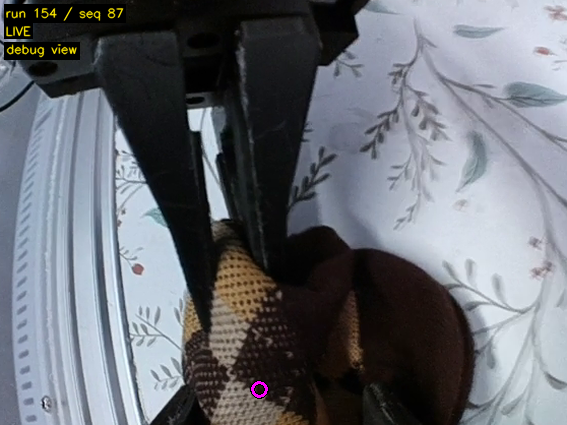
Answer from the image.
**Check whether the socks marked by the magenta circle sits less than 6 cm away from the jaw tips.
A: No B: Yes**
B

